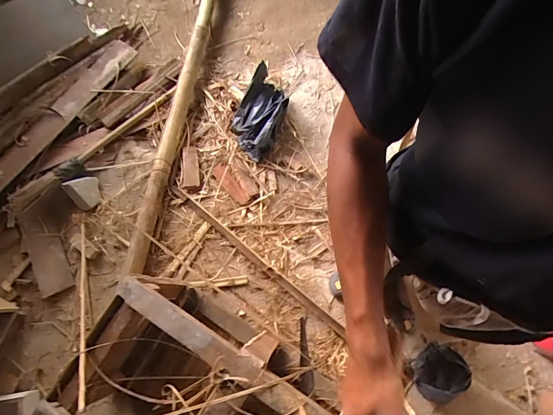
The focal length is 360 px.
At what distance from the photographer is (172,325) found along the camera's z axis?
0.887m

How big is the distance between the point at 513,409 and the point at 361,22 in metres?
1.435

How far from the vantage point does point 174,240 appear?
1.420 metres

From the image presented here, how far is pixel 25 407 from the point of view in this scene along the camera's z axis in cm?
121.7

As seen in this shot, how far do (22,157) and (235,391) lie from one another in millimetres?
1278

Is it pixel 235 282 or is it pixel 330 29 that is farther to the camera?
pixel 235 282

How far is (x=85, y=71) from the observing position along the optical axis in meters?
1.600

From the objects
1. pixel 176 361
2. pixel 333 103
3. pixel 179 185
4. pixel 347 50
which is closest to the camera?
pixel 347 50

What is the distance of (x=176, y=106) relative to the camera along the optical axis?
1.645 m

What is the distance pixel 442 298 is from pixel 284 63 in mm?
1493

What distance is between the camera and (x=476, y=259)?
373mm

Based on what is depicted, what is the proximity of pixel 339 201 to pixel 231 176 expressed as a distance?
1.123m

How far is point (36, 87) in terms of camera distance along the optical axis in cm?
149.1

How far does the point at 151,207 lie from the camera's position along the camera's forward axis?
1412 mm

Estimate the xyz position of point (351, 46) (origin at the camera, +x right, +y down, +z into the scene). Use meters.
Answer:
(0.069, -0.149, 0.330)

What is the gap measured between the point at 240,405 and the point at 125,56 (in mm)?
1532

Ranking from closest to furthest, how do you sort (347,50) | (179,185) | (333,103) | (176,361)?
(347,50)
(176,361)
(179,185)
(333,103)

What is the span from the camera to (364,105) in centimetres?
34.3

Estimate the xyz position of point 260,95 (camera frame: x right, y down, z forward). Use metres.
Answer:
(-0.068, -0.484, 1.543)

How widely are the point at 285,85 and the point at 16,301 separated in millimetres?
1423

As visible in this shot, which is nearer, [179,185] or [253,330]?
[253,330]

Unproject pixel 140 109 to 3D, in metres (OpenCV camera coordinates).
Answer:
(-0.598, -0.428, 1.564)

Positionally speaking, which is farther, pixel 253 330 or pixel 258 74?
pixel 258 74
